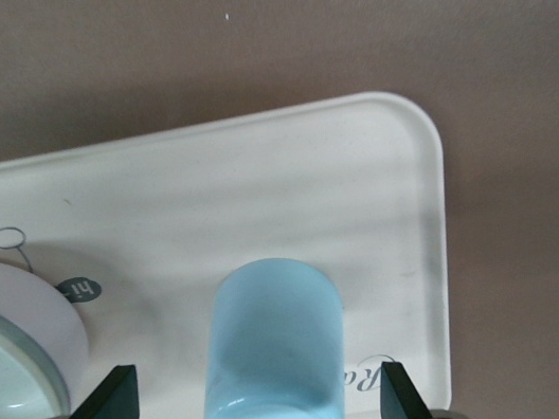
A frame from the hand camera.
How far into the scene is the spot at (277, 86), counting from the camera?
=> 189mm.
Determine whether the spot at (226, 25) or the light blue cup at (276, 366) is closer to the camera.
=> The light blue cup at (276, 366).
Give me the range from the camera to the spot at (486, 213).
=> 212mm.
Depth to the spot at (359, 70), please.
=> 186mm.
